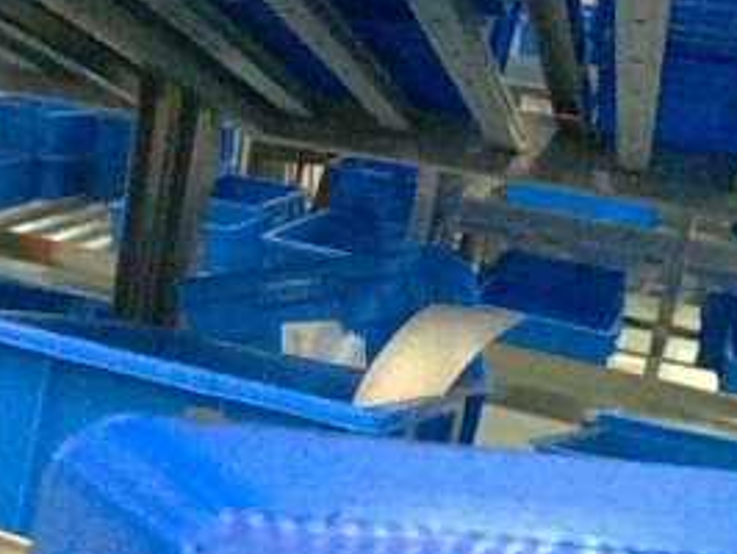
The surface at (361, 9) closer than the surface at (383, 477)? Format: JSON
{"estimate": false}
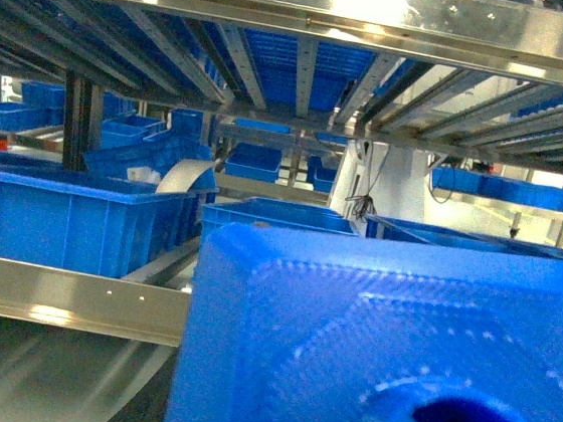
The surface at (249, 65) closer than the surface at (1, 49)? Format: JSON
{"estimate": true}
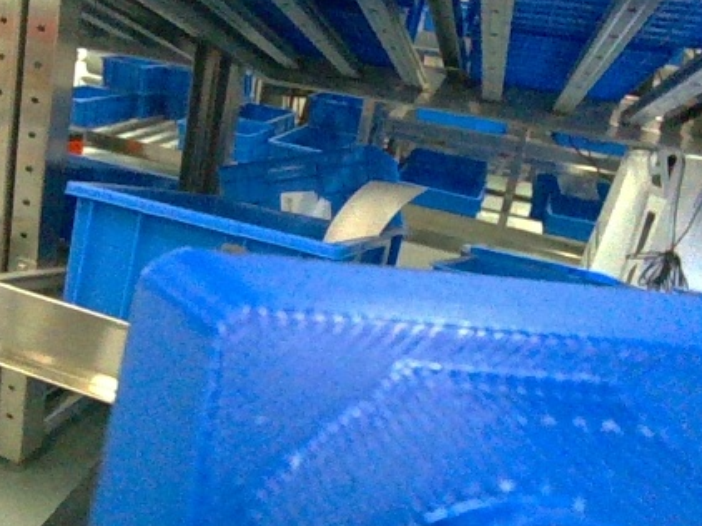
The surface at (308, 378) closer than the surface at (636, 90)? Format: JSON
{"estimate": true}
